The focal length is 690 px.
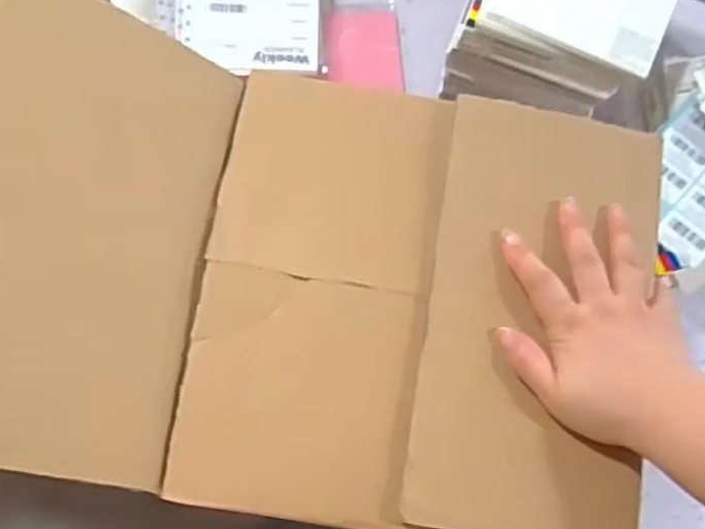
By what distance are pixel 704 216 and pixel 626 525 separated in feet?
1.121

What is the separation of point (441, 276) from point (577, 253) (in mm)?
89

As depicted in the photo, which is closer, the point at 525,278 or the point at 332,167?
the point at 525,278

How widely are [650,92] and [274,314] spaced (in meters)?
0.475

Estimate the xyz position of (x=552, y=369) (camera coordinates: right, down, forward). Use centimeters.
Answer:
(12.4, 6.7, 42.3)

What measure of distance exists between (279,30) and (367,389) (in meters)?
0.480

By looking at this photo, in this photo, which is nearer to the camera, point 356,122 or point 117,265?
point 117,265

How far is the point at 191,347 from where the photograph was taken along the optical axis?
17.68 inches

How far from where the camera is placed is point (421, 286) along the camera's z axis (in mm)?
460

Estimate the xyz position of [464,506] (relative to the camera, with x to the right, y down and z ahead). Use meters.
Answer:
(0.069, 0.150, 0.410)

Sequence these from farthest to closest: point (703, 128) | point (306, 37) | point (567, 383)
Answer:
1. point (306, 37)
2. point (703, 128)
3. point (567, 383)

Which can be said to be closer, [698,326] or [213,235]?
[213,235]

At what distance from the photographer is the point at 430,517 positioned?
405 mm

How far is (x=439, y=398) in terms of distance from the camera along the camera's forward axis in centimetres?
43.2

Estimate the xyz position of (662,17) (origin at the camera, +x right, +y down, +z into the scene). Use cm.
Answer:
(26.5, -20.4, 63.2)

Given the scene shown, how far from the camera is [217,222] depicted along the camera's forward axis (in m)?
0.475

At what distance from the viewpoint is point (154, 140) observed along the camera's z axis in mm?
470

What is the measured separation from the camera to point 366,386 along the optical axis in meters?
0.448

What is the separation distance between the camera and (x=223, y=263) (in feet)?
1.519

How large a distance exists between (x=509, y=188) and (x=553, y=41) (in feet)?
0.659

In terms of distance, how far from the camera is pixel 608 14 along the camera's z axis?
628 millimetres

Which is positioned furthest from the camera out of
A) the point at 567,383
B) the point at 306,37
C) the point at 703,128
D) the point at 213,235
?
the point at 306,37

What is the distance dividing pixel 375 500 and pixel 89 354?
19.9cm
